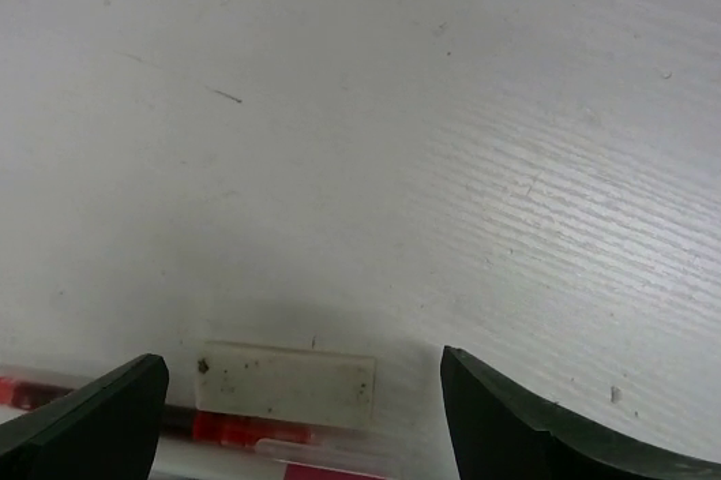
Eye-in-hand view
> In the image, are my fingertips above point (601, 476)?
yes
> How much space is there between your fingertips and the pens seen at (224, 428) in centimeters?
3.7
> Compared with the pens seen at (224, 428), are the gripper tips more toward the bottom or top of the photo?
top
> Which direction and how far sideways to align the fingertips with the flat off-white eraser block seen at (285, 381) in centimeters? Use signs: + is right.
-0.6
